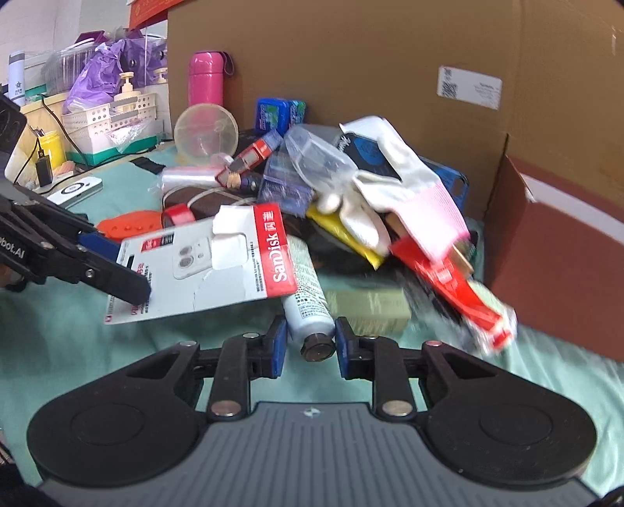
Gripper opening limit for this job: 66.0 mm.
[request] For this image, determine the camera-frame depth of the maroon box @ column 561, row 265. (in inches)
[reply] ~6.4 inches
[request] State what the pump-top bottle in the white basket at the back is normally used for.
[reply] It is normally used for dispensing a liquid, such as soap or lotion, by pressing the pump.
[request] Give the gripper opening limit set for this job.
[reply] 66.0 mm
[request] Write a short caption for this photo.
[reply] Robot gripper facing a cluttered pile
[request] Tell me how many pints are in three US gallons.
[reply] There are 24 US pints in three US gallons.
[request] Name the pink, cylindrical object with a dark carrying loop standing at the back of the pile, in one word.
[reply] Bottle
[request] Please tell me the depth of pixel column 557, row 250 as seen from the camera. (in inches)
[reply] ~6.3 inches
